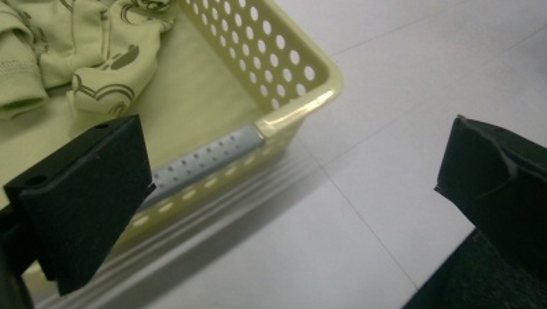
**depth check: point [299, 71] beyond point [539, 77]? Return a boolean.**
false

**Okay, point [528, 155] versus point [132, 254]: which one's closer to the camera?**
point [528, 155]

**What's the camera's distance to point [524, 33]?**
about 40.6 centimetres

